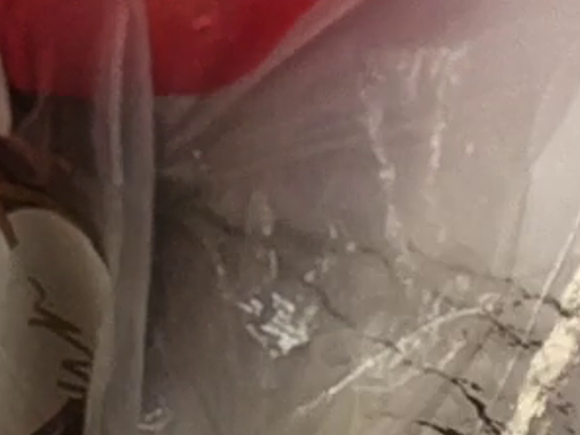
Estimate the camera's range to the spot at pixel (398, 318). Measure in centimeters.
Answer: 8.6 cm
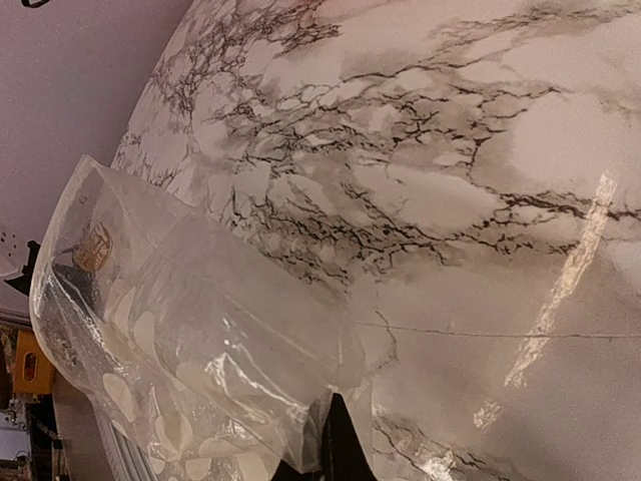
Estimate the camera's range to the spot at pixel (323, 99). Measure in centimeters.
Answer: 20.2 cm
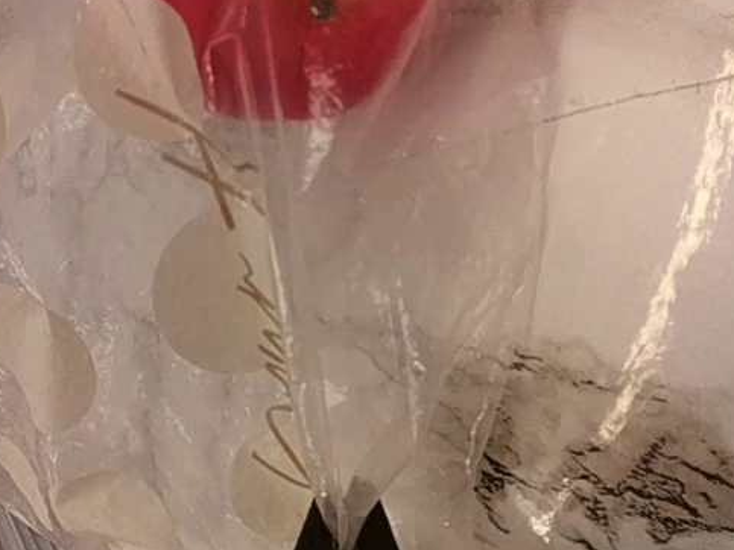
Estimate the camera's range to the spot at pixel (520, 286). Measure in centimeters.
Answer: 10.3 cm
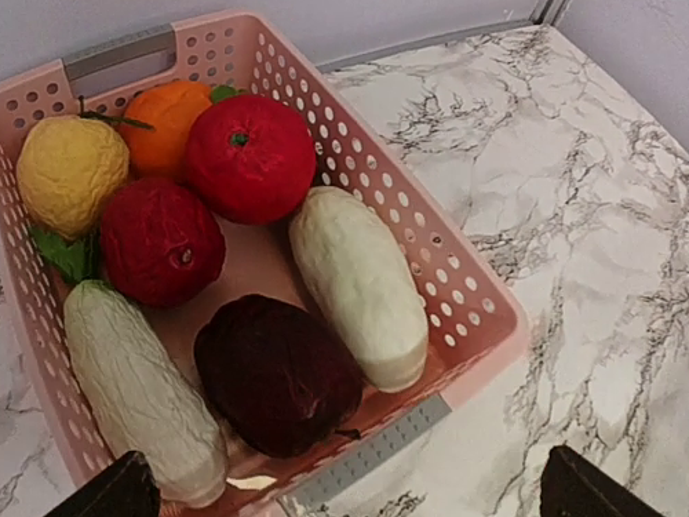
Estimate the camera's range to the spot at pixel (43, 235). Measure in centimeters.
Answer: 23.6 cm
